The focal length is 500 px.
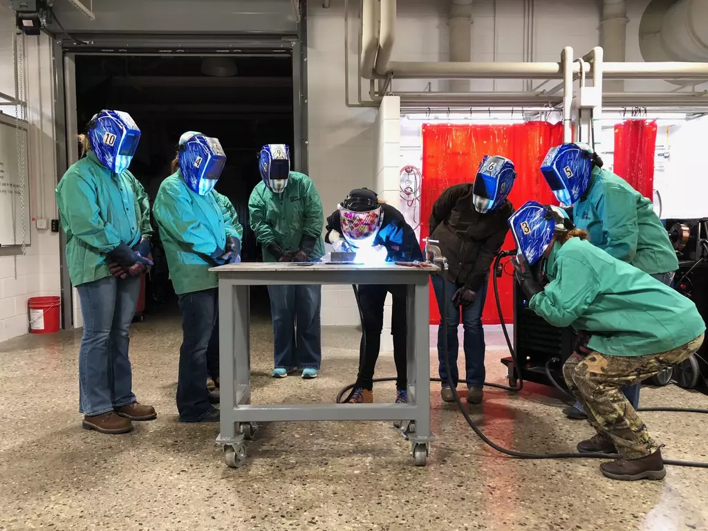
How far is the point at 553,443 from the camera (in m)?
2.19

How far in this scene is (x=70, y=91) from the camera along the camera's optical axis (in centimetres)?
469

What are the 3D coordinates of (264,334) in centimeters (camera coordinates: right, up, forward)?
(-82, -64, 460)

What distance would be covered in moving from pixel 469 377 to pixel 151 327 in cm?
333

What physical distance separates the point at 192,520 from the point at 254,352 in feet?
7.54

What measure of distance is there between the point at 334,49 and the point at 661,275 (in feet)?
11.0

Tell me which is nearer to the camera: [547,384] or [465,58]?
[547,384]

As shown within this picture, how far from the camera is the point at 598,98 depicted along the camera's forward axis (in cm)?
336

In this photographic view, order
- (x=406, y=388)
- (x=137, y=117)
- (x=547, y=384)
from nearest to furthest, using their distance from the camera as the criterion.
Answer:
(x=406, y=388)
(x=547, y=384)
(x=137, y=117)

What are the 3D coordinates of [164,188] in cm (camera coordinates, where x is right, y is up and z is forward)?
(-86, 35, 229)

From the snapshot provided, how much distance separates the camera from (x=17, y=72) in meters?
4.39

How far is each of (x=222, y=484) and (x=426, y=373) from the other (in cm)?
86

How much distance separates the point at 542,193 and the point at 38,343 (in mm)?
4385

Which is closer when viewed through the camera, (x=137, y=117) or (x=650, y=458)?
(x=650, y=458)

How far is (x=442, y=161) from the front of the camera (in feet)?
14.0

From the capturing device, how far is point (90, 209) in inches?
83.7

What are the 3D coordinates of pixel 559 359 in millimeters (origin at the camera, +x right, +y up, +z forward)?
(1124, -514, 2758)

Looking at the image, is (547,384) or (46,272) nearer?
(547,384)

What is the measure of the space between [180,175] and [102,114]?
0.41 m

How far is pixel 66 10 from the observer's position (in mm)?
4488

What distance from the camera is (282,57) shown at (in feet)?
15.5

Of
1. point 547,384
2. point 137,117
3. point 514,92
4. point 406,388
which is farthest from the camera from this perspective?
point 137,117

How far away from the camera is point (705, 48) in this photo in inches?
157
